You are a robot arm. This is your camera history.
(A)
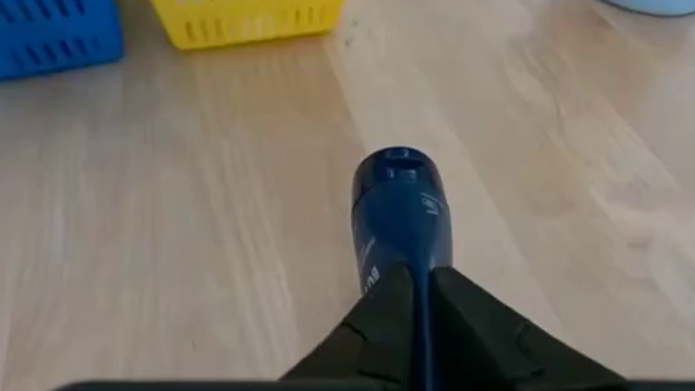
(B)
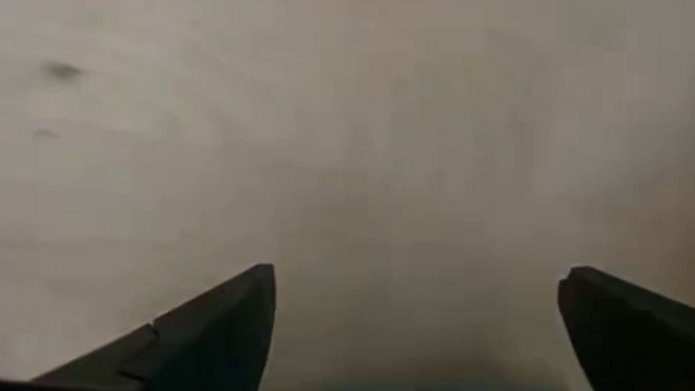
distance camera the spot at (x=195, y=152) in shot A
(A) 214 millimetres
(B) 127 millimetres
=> A
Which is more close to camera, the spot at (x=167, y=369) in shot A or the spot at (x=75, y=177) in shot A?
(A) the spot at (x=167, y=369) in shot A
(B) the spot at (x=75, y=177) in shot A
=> A
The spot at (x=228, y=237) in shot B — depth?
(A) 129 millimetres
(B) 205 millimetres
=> A
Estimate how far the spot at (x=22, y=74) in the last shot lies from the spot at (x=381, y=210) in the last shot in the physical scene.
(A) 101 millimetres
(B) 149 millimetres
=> A
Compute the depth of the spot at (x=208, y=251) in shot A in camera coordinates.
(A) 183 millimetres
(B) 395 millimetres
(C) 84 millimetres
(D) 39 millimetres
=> A
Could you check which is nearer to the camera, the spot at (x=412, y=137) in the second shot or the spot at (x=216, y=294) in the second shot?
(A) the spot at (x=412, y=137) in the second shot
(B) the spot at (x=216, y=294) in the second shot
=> B
